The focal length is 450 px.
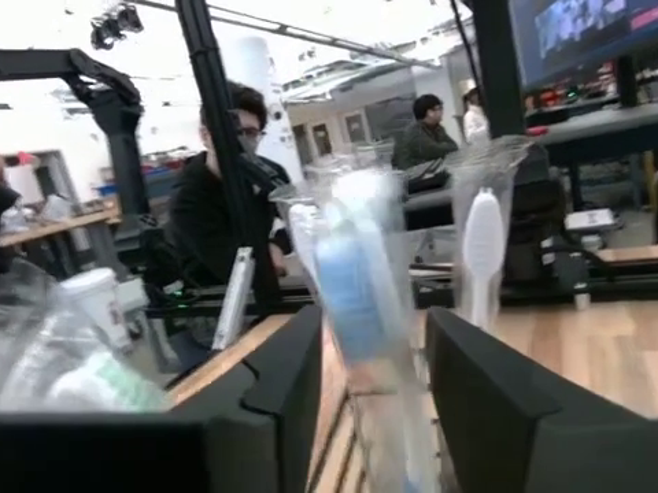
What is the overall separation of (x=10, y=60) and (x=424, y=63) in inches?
182.44

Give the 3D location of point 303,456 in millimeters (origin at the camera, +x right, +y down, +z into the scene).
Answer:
(-5, 38, 79)

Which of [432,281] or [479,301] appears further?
[432,281]

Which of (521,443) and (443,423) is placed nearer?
(521,443)

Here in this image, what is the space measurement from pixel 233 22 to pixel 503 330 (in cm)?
410.5

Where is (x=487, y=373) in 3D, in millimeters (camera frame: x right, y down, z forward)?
(25, 20, 71)

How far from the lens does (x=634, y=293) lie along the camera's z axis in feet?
1.483

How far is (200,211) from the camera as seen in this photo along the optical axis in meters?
1.244

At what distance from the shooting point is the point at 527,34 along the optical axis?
1127 millimetres

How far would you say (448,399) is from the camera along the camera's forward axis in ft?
0.287

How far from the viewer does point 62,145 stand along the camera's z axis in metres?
3.752

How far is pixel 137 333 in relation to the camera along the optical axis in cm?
315.7

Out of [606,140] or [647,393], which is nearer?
[647,393]

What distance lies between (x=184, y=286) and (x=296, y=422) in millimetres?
780

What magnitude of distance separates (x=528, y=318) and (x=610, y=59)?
0.643 m

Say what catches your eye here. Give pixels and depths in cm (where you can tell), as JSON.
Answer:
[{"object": "white brush", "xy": [483, 254], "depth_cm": 16.1}, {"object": "clear blue-tipped brush handle", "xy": [352, 295]}]

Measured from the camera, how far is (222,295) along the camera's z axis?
77.1cm

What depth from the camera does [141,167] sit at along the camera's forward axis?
2.507ft
